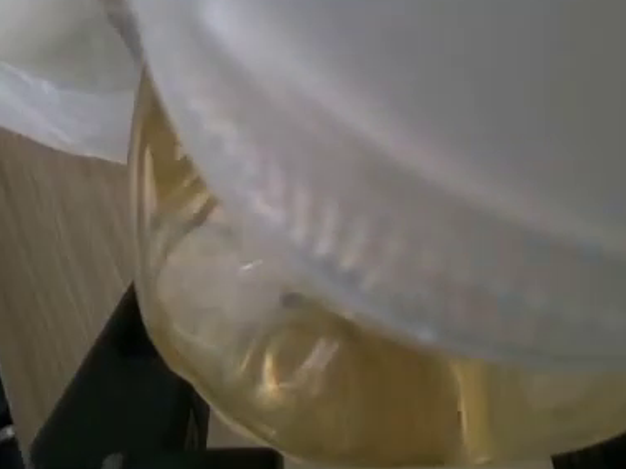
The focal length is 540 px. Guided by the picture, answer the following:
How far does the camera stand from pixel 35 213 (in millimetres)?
348

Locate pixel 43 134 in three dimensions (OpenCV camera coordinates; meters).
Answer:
(-0.182, -0.068, 0.361)

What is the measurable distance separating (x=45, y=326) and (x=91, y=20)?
238mm

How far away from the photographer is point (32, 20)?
378 millimetres

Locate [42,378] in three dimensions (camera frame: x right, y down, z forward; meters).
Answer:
(-0.153, 0.082, 0.305)

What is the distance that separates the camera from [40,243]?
13.37 inches

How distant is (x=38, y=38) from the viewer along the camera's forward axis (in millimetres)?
377

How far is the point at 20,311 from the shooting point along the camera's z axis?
0.320 meters

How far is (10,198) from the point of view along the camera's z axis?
35.2 centimetres

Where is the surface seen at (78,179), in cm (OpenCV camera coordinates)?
(-15.8, -3.7, 36.1)

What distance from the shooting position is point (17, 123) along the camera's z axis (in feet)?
1.180

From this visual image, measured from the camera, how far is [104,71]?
0.384m

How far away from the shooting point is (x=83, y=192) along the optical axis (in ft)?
1.169
